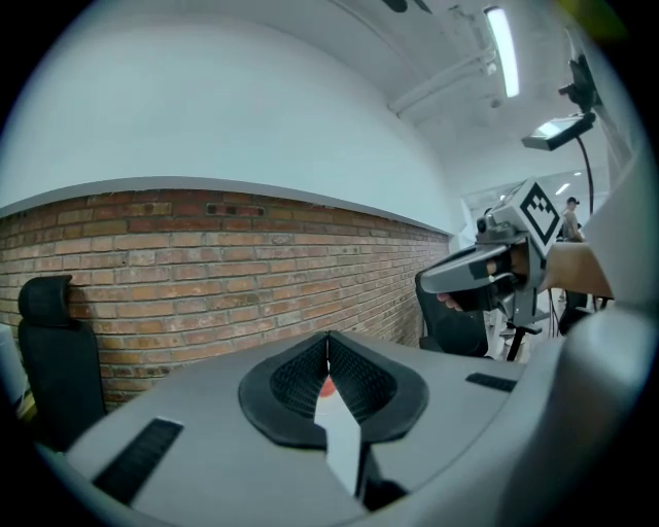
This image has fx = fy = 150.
Of point (306, 273) and point (226, 133), the one nearer the lens is point (226, 133).
The offset in depth of point (233, 211) relative to point (342, 348) is 45.4 centimetres.
In camera coordinates, point (233, 219) has a depth of 54.5 centimetres.
Of point (290, 204) and point (247, 139), the one with the larger depth is point (290, 204).
As the crow flies, point (226, 133) to point (342, 348) is 69.4 centimetres.
Between point (290, 204) and point (306, 273), the distance is 33.3 centimetres.
The 3D distance between point (233, 211) and point (247, 139) comes to 27.9 centimetres.
